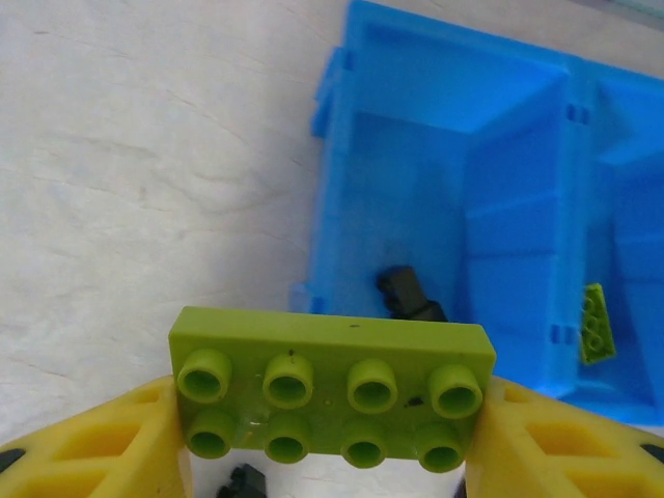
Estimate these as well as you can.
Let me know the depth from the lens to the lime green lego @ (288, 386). 82mm, roughly.
